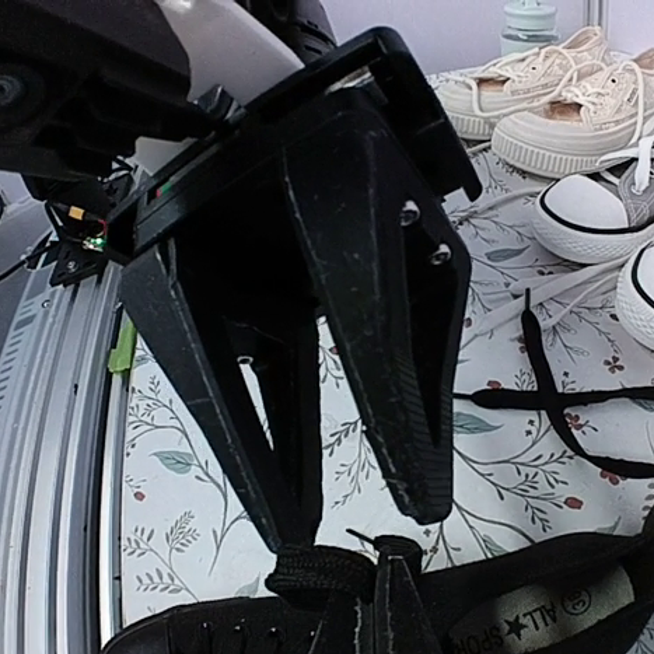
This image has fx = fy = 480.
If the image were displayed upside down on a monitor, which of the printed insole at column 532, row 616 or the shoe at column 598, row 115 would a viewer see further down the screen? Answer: the shoe
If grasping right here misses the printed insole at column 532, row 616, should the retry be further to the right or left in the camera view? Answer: right
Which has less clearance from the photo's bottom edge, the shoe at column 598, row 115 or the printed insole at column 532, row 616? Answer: the printed insole
